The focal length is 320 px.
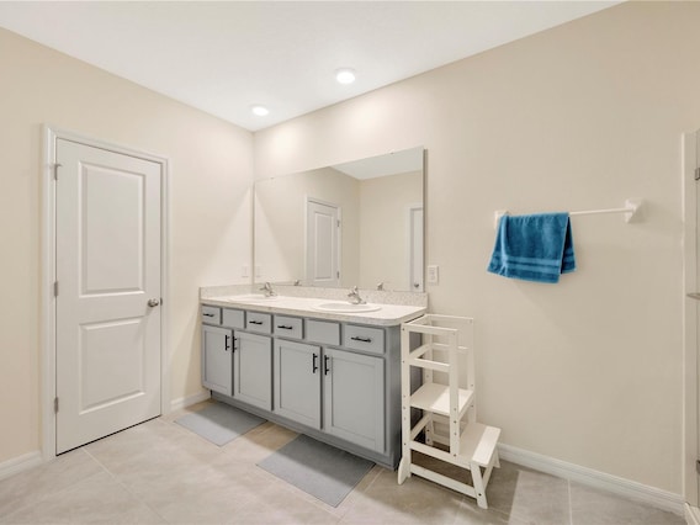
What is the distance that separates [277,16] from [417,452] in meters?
2.68

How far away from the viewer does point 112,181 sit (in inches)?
90.6

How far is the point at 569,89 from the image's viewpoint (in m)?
1.78

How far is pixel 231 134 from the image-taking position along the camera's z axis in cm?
309

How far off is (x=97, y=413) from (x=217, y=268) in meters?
1.33

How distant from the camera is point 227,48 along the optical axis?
203 centimetres

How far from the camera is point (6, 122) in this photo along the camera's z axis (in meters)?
1.88

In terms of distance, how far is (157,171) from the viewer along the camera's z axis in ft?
8.38

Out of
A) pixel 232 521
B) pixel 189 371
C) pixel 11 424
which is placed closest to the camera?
pixel 232 521

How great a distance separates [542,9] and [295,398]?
270 cm

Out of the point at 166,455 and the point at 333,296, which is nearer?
the point at 166,455

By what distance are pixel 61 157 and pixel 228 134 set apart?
4.34ft

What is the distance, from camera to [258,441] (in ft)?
7.21

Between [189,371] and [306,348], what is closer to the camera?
[306,348]

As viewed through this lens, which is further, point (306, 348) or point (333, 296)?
point (333, 296)

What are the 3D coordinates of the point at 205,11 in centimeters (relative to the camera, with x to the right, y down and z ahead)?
(-77, -134, 174)

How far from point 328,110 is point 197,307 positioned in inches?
80.3

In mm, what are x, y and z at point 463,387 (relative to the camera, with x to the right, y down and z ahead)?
(738, 808, 2072)

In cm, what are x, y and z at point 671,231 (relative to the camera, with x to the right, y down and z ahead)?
(157, -15, 155)

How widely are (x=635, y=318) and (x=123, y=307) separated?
3178 mm

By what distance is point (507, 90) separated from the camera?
1952mm

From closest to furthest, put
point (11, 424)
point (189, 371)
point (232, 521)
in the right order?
point (232, 521), point (11, 424), point (189, 371)

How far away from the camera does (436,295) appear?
2.19 m
